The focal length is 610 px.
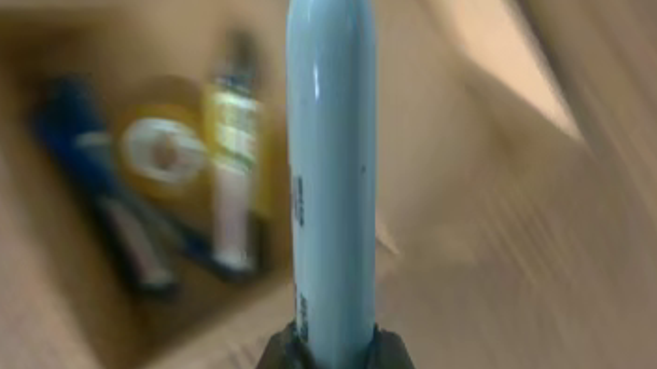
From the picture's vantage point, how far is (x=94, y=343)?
0.268 m

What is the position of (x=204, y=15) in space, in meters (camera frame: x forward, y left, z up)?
(0.365, 0.076, 0.103)

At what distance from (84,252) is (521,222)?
0.833ft

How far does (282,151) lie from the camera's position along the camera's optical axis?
0.366m

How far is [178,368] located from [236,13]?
0.213 meters

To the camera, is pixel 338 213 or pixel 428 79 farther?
pixel 428 79

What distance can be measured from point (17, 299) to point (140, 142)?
11.3 cm

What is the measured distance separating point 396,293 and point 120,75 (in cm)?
21.1

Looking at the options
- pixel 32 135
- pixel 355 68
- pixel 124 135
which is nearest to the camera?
pixel 355 68

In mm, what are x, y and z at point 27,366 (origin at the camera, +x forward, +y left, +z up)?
(352, 170, -102)

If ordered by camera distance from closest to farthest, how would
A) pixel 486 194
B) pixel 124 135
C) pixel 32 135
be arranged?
pixel 32 135, pixel 124 135, pixel 486 194

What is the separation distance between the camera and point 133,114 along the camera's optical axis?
0.357m

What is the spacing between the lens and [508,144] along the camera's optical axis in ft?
1.247

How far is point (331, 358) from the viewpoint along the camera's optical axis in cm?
8.5

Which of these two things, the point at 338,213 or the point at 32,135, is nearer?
the point at 338,213

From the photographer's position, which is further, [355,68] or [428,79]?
[428,79]

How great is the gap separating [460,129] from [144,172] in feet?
0.630

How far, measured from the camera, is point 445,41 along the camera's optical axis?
1.208ft

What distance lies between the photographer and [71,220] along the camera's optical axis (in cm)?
31.8

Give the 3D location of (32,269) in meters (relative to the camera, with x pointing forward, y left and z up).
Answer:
(0.353, 0.169, -0.048)

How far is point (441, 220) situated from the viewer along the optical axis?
1.231 ft

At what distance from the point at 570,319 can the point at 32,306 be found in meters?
0.321

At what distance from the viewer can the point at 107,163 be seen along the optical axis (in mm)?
345
